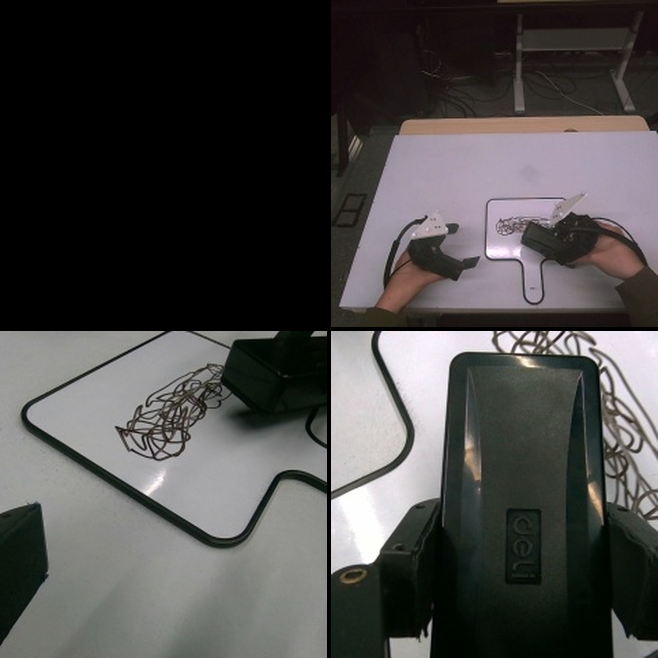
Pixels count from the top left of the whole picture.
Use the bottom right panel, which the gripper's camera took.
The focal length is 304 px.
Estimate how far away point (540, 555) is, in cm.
7.5
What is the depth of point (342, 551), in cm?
13.4
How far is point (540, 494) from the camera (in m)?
0.078
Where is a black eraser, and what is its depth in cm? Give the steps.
Position in the image: (519, 504)
Edges: (441, 508), (604, 508)
Size in the image = 604 - 441 = 163 px
Physical size ~ 4.2 cm
Depth = focal length * physical size / size in the image = 304 * 4.2 / 163 = 7.8 cm
